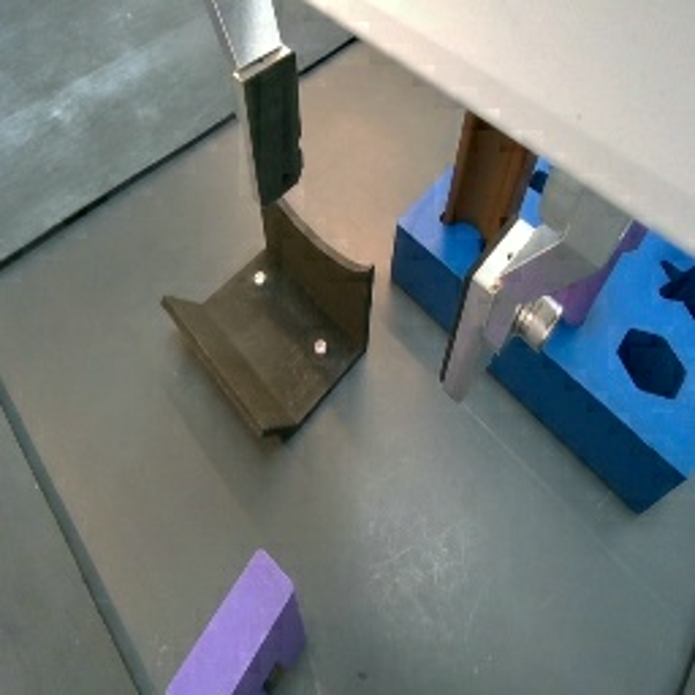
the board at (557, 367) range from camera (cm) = 28.2
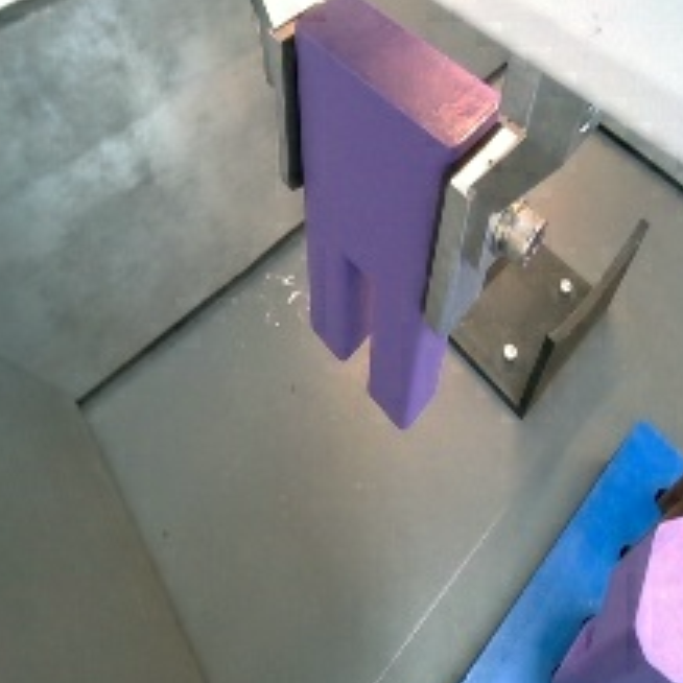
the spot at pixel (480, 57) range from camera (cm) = 54.8
